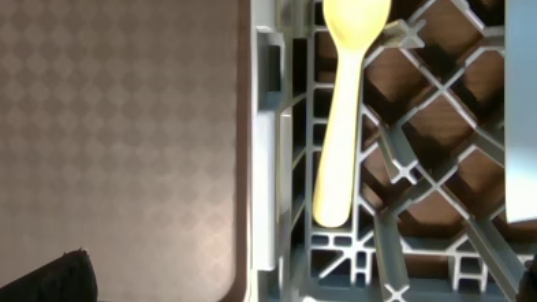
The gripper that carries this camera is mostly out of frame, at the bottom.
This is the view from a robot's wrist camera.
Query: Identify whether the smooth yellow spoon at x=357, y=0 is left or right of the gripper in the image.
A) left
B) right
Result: B) right
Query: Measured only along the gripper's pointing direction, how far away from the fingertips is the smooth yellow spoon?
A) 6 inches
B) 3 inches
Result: A) 6 inches
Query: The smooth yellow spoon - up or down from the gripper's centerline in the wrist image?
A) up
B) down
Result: A) up
